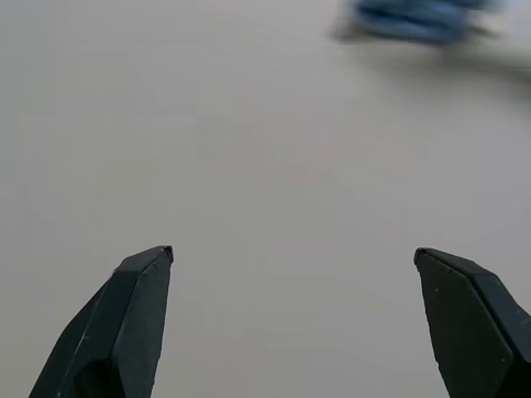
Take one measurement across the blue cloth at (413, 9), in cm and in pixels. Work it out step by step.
True size ≈ 12.5 cm
Edges: (355, 9), (474, 9)
Size in the image = 474 - 355 = 119 px
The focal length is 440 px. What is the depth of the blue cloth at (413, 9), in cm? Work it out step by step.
Depth = focal length · true size / size in the image = 440 · 12.5 / 119 = 46.2 cm
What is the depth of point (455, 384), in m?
0.100
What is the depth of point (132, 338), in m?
0.088
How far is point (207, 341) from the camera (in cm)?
23.3
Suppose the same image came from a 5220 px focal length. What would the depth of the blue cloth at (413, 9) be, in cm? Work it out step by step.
Depth = focal length · true size / size in the image = 5220 · 12.5 / 119 = 548.3 cm
